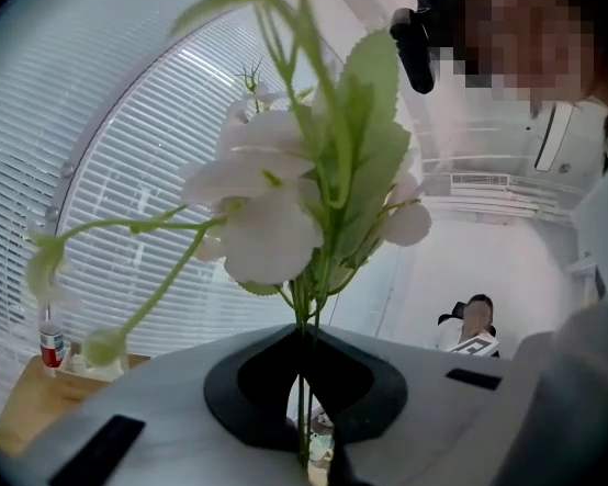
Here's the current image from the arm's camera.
far object the surface at <407, 115> vs the surface at <184, 274>	The surface at <407, 115>
distance camera to the surface at <405, 264>	188.4 centimeters
depth at the surface at <170, 262>	34.4 centimeters
the surface at <200, 319> z distance from camera	40.2 centimeters
distance the surface at <200, 319> to the surface at <405, 264>	216.0 centimeters
the surface at <210, 341> distance from lens	41.9 centimeters
the surface at <233, 102> z-depth	39.1 centimeters
